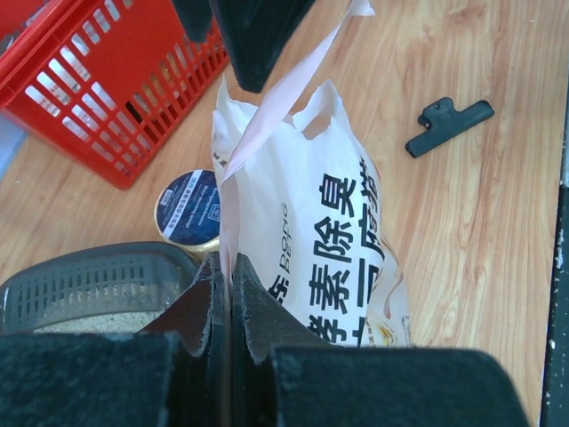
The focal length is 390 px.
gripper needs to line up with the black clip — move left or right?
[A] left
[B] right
B
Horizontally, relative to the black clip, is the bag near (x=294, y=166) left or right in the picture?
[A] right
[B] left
B
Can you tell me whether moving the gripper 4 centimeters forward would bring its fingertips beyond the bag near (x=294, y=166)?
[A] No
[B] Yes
A
